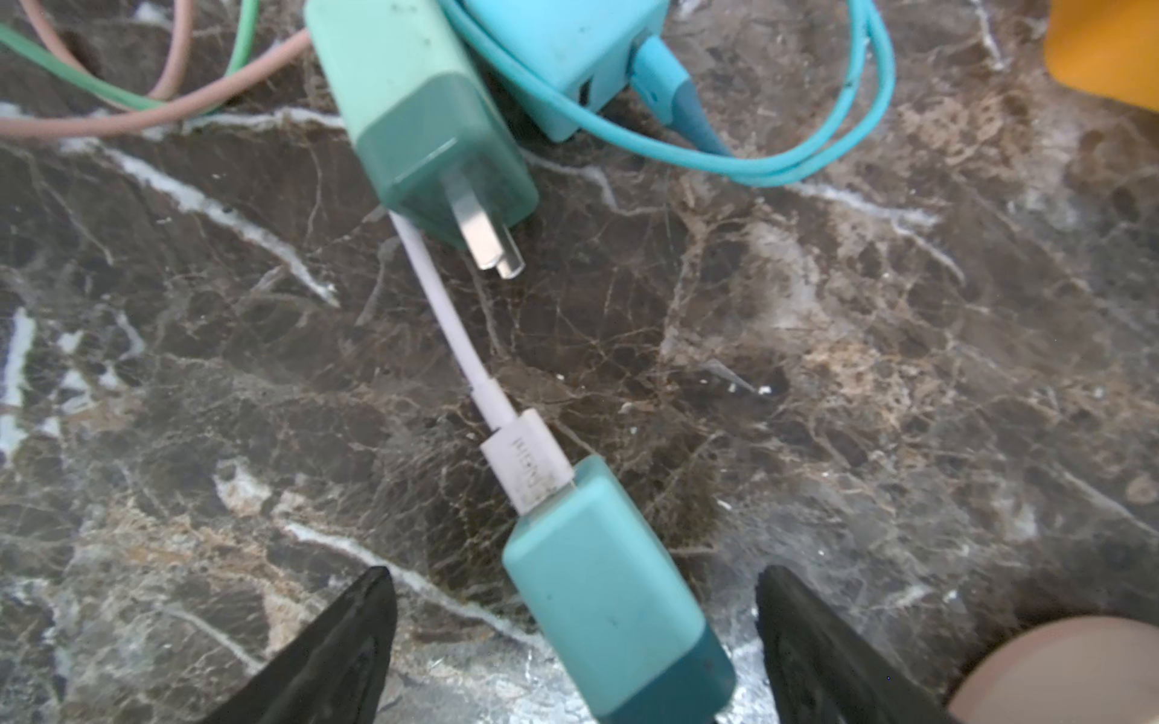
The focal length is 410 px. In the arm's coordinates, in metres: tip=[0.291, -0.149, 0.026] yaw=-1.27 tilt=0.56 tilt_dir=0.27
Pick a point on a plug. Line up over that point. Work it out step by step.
Plug: at (620, 626)
Going straight down, the gripper lands at: (570, 596)
Error right in the image: about 0.009 m
Error up in the image: about 0.005 m (measured parallel to the ground, though from here the point appears below the landing spot)
Image right, in the arm's axes = (cos(yaw), sin(yaw)) = (cos(-1.27), sin(-1.27)) = (0.296, -0.955)
Image up, in the arm's axes = (-sin(yaw), cos(yaw)) = (0.955, 0.296)
Move = error right * image right + error up * image up = 0.009 * (0.296, -0.955) + 0.005 * (0.955, 0.296) = (0.007, -0.007) m
New position = tip + move = (0.291, -0.149) + (0.007, -0.007) = (0.298, -0.156) m
Distance to move = sqrt(0.007^2 + (-0.007)^2) = 0.010 m
Lined up before the move (within 0.02 m)? 0.010 < 0.02, so yes
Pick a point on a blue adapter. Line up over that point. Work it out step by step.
Blue adapter: at (565, 56)
Going straight down, the gripper lands at: (570, 596)
Error right in the image: about -0.001 m
Error up in the image: about 0.119 m
Image right, in the arm's axes = (cos(yaw), sin(yaw)) = (cos(-1.27), sin(-1.27)) = (0.296, -0.955)
Image up, in the arm's axes = (-sin(yaw), cos(yaw)) = (0.955, 0.296)
Move = error right * image right + error up * image up = -0.001 * (0.296, -0.955) + 0.119 * (0.955, 0.296) = (0.113, 0.036) m
New position = tip + move = (0.291, -0.149) + (0.113, 0.036) = (0.404, -0.113) m
Distance to move = sqrt(0.113^2 + 0.036^2) = 0.119 m
Lined up before the move (within 0.02 m)? 0.119 >= 0.02, so no
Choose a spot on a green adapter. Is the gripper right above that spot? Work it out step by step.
Green adapter: at (426, 125)
Going straight down, the gripper lands at: (570, 596)
Error right in the image: about -0.028 m
Error up in the image: about 0.091 m
Image right, in the arm's axes = (cos(yaw), sin(yaw)) = (cos(-1.27), sin(-1.27)) = (0.296, -0.955)
Image up, in the arm's axes = (-sin(yaw), cos(yaw)) = (0.955, 0.296)
Move = error right * image right + error up * image up = -0.028 * (0.296, -0.955) + 0.091 * (0.955, 0.296) = (0.079, 0.054) m
New position = tip + move = (0.291, -0.149) + (0.079, 0.054) = (0.370, -0.095) m
Distance to move = sqrt(0.079^2 + 0.054^2) = 0.096 m
Lined up (within 0.02 m)? 0.096 >= 0.02, so no
